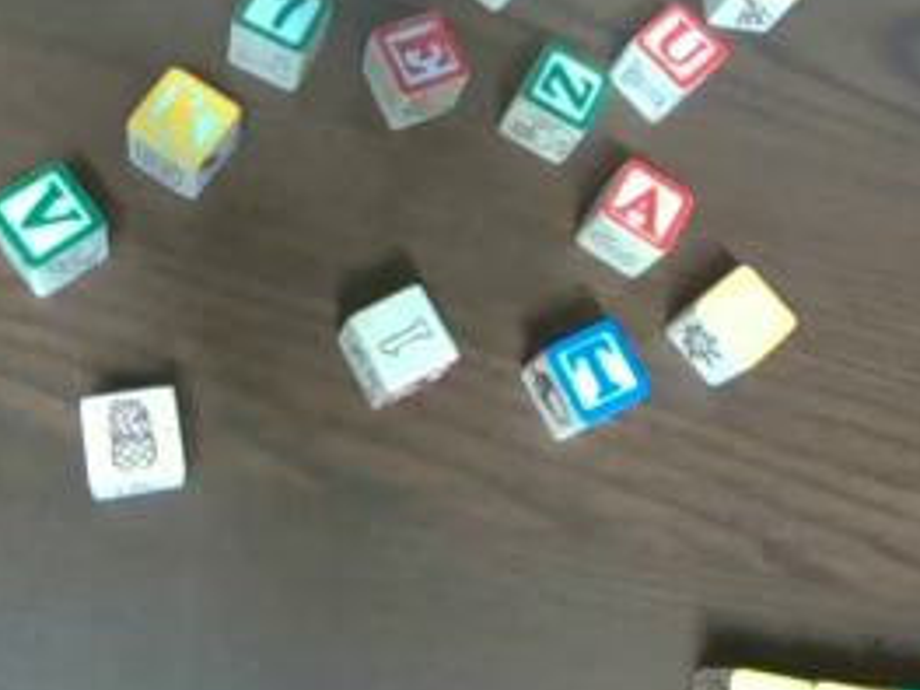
Turning the camera which way, right or left, would succeed in moving the yellow-topped cube seen at x=187, y=117 toward the centre of the frame?
[1] left [2] right
=> [1]
To set a cup at the far right of the pair in the image, next to which object should it go, the yellow-topped cube seen at x=187, y=117 or the plain-topped cube seen at x=397, y=345?
[1] the plain-topped cube [2] the yellow-topped cube
=> [1]
